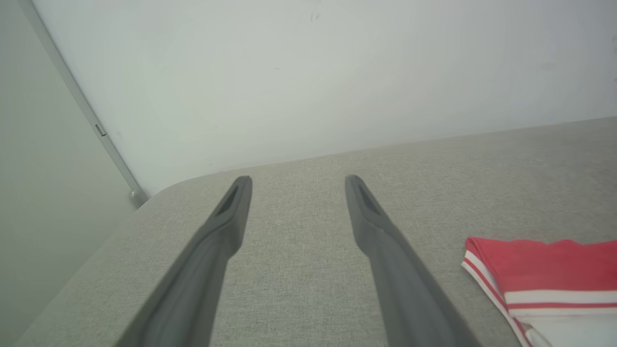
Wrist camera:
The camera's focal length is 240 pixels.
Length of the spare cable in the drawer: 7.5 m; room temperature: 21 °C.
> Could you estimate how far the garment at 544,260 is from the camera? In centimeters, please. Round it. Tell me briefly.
The range from the camera to the garment at 544,260 is 18 cm.
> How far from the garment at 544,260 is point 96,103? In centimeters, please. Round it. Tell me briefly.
The garment at 544,260 lies at a distance from point 96,103 of about 98 cm.
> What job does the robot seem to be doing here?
It seems to be getting ready to handle or fold a piece of cloth.
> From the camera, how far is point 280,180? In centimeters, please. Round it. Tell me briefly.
Relative to the camera, point 280,180 sits at a depth of 42 cm.
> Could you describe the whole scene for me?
A broad grey surface with a fine, fabric-like texture fills most of the view, backed by a plain pale wall. Two dark, blurry gripper fingers point up from the bottom, and between them there is only bare surface. A red and white cloth with striped edging lies at the lower right, partly cut off by the frame.
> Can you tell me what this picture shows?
Two dark gripper fingers reach over a grey fabric-like surface, with a red and white piece of cloth at the right edge and a pale wall behind.
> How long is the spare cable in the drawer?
7.5 m
